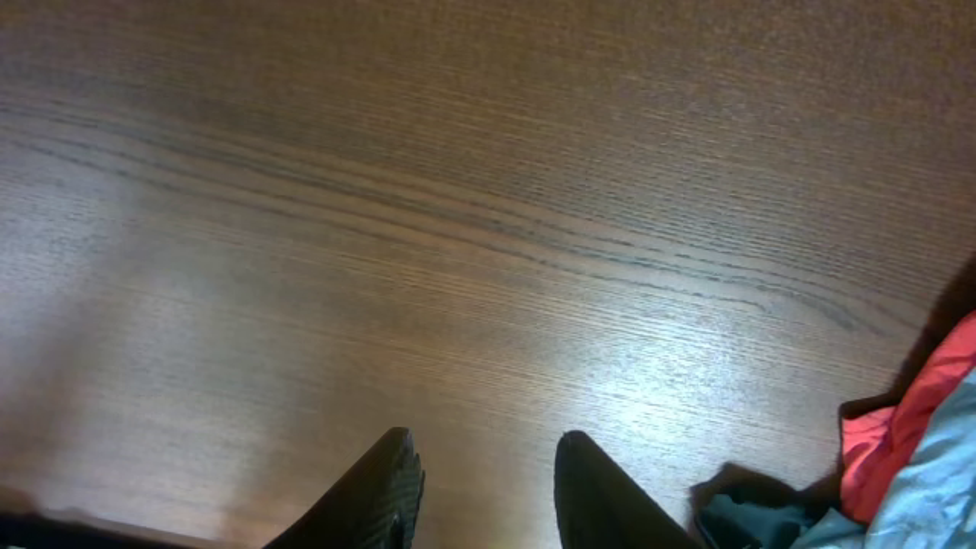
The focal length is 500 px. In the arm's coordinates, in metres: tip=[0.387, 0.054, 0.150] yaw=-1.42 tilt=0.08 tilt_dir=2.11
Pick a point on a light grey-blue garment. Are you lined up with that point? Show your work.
Light grey-blue garment: pixel (926, 513)
Where the gripper would land: (510, 200)
Error right in the picture: about 0.227 m
Error up in the picture: about -0.156 m
Picture right, in the arm's axes = (cos(yaw), sin(yaw)) = (cos(-1.42), sin(-1.42)) = (0.150, -0.989)
Picture up, in the arm's axes = (-sin(yaw), cos(yaw)) = (0.989, 0.150)
Move = error right * picture right + error up * picture up = 0.227 * (0.150, -0.989) + (-0.156) * (0.989, 0.150) = (-0.120, -0.248) m
Target = tip + move = (0.387, 0.054) + (-0.120, -0.248) = (0.267, -0.194) m
Distance to move = sqrt((-0.120)^2 + (-0.248)^2) = 0.276 m
Lined up (within 0.02 m)? 0.276 >= 0.02, so no
